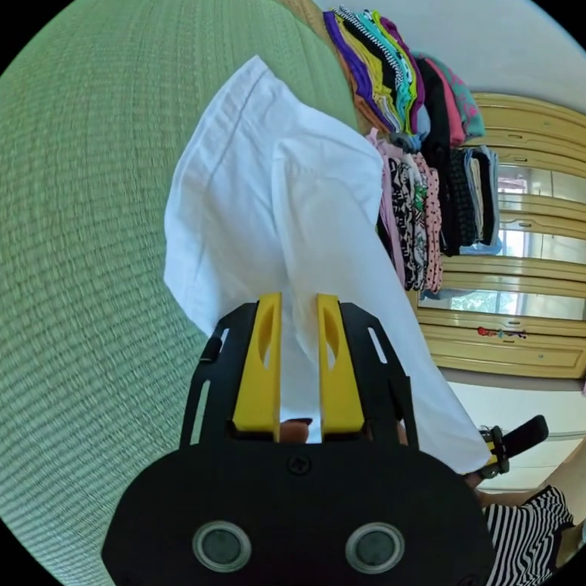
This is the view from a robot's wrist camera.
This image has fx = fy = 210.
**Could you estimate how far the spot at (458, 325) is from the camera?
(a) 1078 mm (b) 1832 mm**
a

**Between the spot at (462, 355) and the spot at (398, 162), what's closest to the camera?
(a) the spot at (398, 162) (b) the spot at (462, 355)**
a

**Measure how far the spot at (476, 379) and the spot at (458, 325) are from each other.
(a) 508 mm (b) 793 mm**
a

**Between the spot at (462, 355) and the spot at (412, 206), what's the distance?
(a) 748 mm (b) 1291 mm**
b

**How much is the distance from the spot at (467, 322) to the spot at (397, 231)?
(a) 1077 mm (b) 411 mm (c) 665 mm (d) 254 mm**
a

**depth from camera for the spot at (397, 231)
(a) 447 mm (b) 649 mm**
a

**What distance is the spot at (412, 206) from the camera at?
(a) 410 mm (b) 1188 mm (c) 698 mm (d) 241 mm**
a

